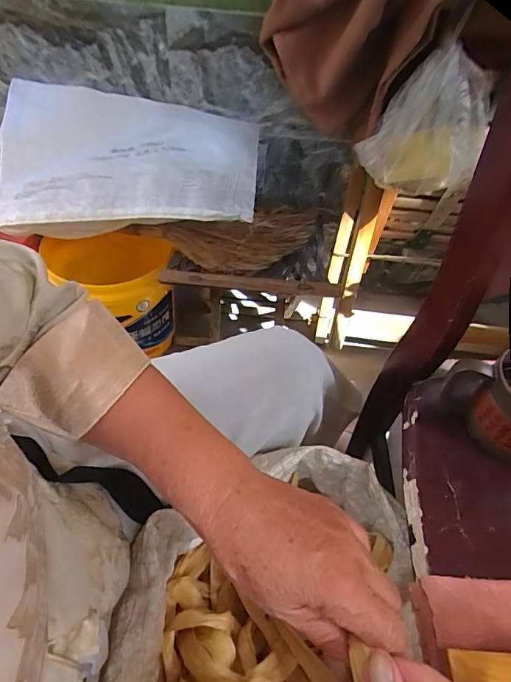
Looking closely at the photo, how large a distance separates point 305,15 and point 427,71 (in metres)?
0.19

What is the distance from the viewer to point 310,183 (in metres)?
0.97

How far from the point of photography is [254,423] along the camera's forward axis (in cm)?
43.8

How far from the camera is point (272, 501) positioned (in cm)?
24.9

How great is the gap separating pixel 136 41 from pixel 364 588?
942 millimetres

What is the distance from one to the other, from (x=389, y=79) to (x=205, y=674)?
28.66 inches

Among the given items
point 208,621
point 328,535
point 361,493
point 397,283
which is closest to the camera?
point 328,535

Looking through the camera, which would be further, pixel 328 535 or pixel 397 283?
pixel 397 283

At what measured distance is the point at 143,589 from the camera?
38.5cm

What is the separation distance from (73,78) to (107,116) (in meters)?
0.09

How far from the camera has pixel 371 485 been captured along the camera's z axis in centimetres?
45.7

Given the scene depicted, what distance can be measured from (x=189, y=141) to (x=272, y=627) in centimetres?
76.3

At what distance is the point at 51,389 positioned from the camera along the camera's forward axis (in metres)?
0.27

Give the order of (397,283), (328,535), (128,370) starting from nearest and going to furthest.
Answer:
(328,535) → (128,370) → (397,283)

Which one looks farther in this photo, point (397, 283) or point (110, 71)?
point (397, 283)

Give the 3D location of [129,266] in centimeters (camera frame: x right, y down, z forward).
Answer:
(-30.9, -18.2, 105.0)

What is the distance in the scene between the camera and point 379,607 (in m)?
0.23

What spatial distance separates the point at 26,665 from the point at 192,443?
0.423 feet

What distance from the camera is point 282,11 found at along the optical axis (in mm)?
613

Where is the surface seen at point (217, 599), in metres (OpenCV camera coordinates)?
(-0.042, 0.286, 0.472)

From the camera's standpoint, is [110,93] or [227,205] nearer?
[227,205]

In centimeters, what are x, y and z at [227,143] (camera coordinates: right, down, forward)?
(-5.1, -36.5, 78.6)

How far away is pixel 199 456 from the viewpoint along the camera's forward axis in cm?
25.4
